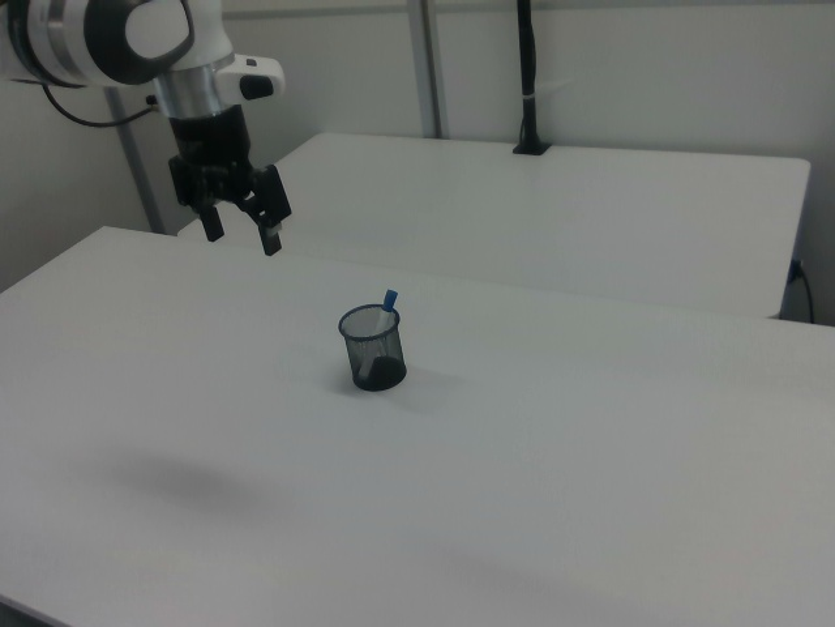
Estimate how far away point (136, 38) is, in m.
0.673
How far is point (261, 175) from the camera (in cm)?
82.3
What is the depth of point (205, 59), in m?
0.763
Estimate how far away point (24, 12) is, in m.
0.683
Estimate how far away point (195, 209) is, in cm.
90.9
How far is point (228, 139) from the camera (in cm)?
81.5
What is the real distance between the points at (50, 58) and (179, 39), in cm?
11.0
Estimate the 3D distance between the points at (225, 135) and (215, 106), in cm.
3.4
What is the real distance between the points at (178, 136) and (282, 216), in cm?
13.3
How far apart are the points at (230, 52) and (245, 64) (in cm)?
1.8
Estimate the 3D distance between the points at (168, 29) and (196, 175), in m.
0.206
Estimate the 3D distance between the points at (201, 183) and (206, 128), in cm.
8.2
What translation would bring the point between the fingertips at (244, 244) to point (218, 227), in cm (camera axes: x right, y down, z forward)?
-3.5, -2.2, 1.9
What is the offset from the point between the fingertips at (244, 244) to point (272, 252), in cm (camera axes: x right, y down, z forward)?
3.7, 1.1, -3.1
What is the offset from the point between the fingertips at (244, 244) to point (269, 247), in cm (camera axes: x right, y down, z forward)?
3.5, 0.6, -3.6
